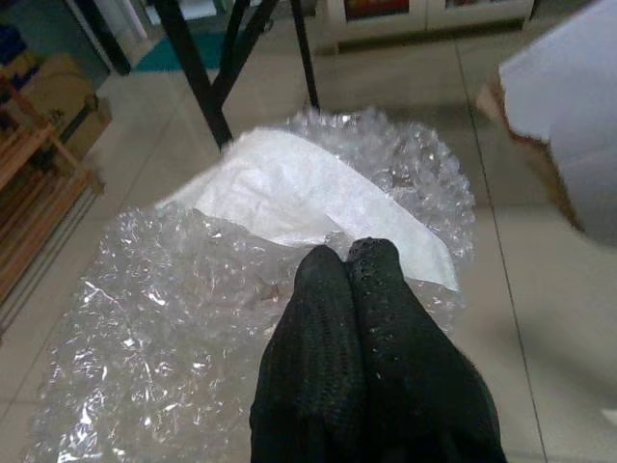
> How much is the distance from the surface at [118, 283] to the surface at [189, 209] (meters)? A rough figure will do.
0.03
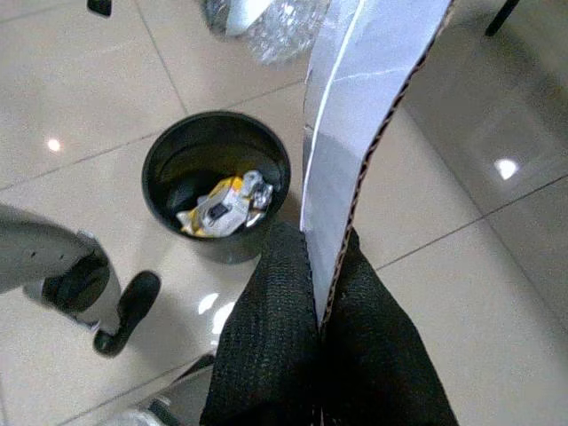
> How much is the distance from the surface at [138, 55] to the surface at [517, 124] (meters)? A rough figure will do.
1.04
